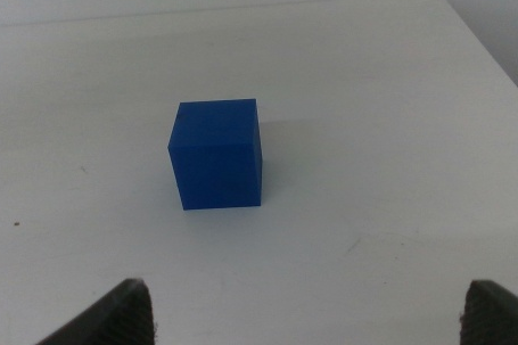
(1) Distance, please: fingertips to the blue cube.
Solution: About 0.195 m.
